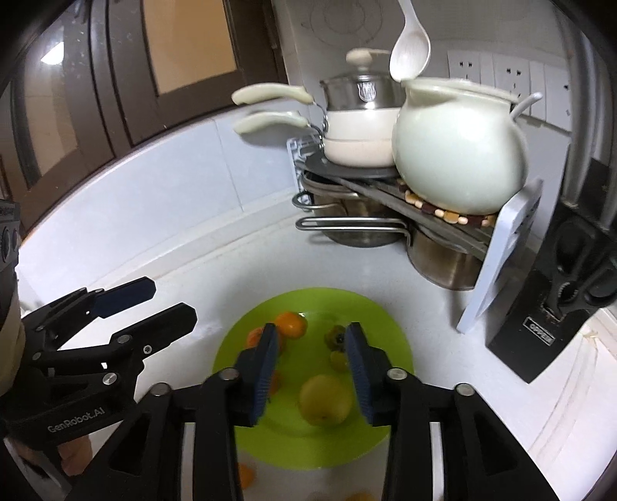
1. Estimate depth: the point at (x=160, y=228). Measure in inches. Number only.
15.8
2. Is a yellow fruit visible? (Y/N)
Y
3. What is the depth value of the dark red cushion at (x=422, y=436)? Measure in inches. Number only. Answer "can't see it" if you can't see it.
can't see it
